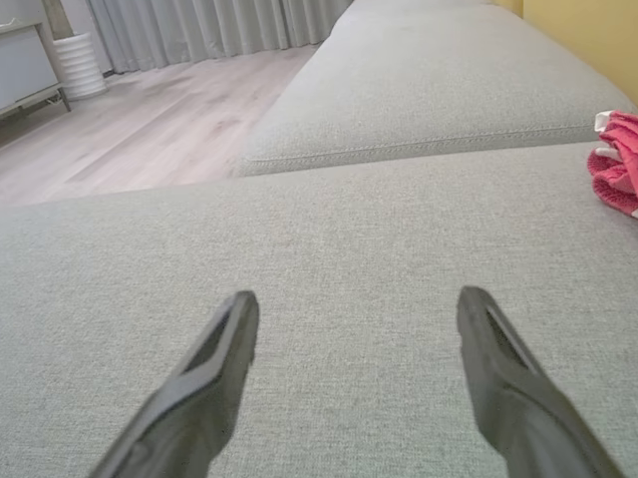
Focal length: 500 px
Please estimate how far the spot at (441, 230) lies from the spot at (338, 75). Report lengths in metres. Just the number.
0.613
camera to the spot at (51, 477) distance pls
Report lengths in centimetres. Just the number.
21.8
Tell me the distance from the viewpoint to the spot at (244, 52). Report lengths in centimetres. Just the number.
386.3
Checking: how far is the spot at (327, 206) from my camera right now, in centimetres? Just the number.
38.3
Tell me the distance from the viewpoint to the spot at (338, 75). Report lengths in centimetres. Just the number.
86.4
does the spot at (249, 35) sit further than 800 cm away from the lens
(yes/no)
No
